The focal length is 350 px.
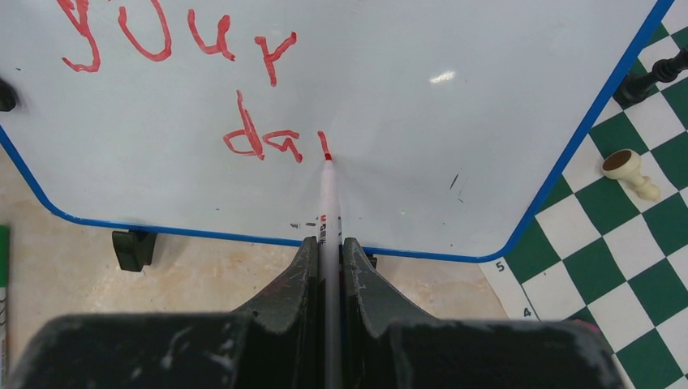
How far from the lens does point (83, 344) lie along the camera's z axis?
32mm

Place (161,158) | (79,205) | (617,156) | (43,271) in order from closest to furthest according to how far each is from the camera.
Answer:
(161,158) < (79,205) < (43,271) < (617,156)

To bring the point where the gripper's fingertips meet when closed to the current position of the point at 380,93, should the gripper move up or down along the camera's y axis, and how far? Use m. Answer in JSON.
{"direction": "up", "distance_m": 0.067}

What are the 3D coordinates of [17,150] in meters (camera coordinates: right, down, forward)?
(-0.179, -0.025, 0.190)

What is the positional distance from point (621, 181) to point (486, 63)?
0.201m

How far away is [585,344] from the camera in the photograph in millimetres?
34

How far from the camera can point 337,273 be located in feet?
0.336

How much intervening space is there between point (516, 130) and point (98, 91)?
0.200 meters

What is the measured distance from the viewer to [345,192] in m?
0.199

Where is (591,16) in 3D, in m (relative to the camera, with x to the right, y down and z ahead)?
(0.094, -0.068, 0.132)

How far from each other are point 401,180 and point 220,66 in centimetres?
10.5

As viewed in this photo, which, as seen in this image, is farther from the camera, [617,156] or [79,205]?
[617,156]

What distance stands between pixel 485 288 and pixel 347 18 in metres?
0.204

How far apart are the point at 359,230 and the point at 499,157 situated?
3.55 inches

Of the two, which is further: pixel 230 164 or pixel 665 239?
pixel 665 239

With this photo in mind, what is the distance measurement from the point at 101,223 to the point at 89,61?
0.112 metres

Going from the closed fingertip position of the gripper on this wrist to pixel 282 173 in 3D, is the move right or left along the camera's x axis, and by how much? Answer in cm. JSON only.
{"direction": "left", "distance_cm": 3.0}

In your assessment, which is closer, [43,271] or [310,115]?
[310,115]

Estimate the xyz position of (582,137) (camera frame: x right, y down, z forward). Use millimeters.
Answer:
(114, -28, 166)

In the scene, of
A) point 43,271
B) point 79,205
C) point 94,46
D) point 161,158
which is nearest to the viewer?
point 94,46

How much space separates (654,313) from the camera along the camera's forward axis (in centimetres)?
25.4

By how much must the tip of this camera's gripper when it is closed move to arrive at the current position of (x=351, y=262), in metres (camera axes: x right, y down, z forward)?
(0.006, 0.000, -0.043)

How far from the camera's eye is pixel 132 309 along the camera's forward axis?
239 mm

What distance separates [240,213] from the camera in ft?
0.699

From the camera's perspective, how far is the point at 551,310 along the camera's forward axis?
9.86 inches

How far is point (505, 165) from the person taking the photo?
0.182m

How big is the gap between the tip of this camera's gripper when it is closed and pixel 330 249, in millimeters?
29
